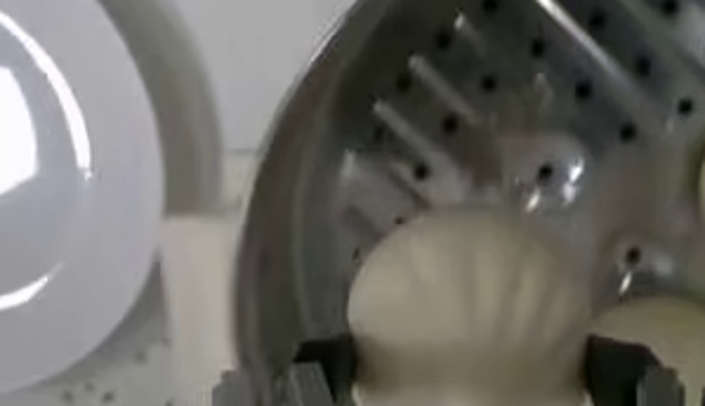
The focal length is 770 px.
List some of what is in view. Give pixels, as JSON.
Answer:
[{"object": "baozi", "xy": [470, 305]}]

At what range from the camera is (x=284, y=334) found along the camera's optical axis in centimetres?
31.0

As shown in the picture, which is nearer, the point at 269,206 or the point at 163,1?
the point at 269,206

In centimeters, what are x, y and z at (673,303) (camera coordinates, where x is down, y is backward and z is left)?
(4.2, -31.0, -13.3)

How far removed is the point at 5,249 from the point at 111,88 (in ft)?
0.46

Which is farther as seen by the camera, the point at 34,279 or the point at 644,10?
the point at 34,279

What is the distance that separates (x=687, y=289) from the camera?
314 mm

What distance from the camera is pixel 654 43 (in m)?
0.29

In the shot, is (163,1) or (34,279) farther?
(34,279)

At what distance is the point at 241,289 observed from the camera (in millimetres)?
273

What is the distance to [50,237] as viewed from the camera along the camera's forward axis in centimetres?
51.3

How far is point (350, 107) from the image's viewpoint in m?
0.31

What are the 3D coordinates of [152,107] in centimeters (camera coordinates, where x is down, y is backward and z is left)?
(-5.5, -45.1, 11.2)

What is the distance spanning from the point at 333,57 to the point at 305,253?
101mm

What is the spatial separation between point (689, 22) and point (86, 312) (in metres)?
0.40

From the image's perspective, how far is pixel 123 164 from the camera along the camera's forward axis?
1.571ft

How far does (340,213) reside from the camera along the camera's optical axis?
32.9cm

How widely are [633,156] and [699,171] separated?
0.090 ft
